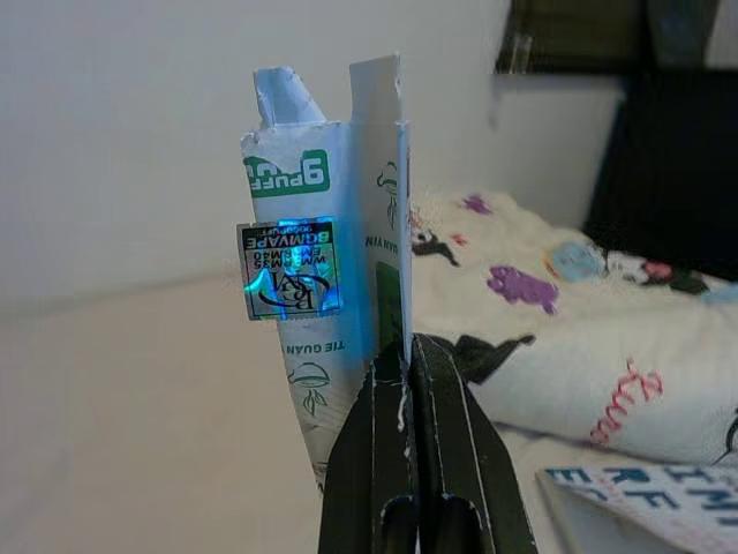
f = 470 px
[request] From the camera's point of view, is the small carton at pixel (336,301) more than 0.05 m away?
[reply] yes
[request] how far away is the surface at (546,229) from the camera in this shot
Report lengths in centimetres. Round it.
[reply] ~98 cm
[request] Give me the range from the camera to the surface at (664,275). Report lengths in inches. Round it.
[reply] ~32 in
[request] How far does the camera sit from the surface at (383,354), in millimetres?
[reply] ~99 mm
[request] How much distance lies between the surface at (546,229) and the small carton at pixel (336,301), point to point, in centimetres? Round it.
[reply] ~94 cm
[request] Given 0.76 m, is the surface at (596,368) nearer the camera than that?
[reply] yes
